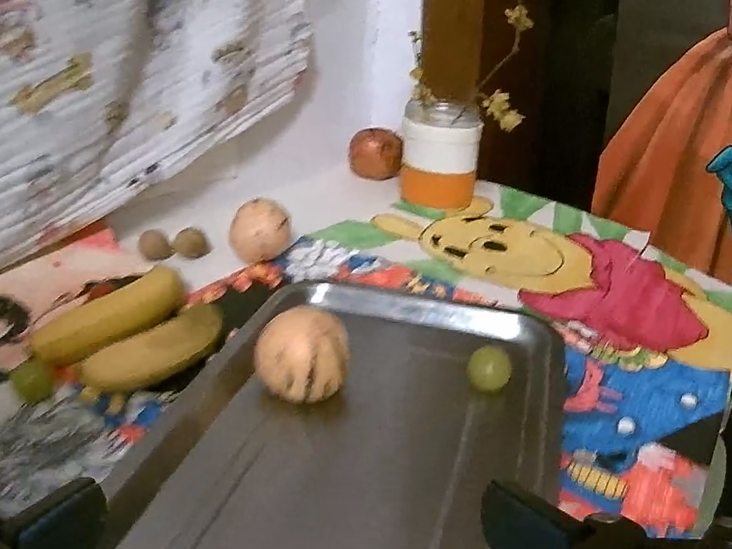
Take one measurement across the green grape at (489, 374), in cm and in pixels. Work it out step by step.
Actual size ≈ 2.9 cm
Endpoints: (489, 345), (489, 394)
Size in the image = 394 - 345 = 49 px
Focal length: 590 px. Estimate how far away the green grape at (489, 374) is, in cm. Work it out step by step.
Depth = focal length * actual size / size in the image = 590 * 2.9 / 49 = 34.9 cm
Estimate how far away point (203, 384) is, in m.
0.33
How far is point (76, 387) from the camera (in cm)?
34.3
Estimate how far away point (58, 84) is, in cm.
39.1
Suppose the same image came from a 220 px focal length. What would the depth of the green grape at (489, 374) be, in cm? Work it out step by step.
Depth = focal length * actual size / size in the image = 220 * 2.9 / 49 = 13.0 cm
